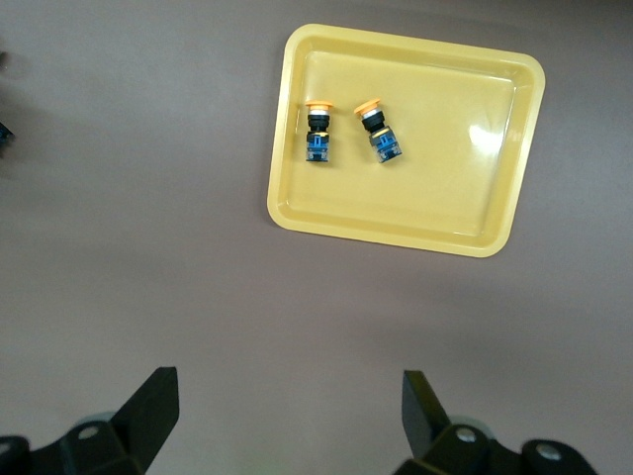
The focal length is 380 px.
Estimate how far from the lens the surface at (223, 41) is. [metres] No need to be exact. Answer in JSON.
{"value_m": 0.51}
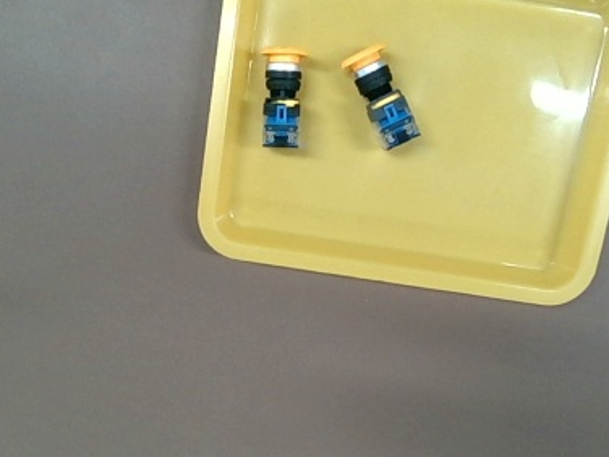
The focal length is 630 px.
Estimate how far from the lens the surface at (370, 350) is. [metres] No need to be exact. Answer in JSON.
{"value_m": 0.56}
